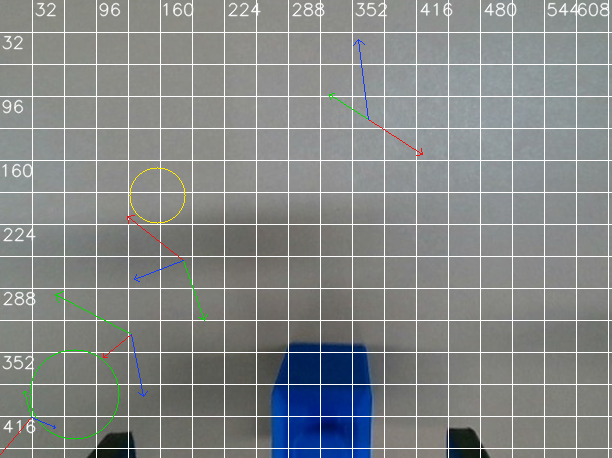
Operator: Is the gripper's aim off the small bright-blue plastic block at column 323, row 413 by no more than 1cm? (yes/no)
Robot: No.
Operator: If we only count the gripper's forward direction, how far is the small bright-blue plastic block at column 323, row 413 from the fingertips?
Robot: 7.7cm.
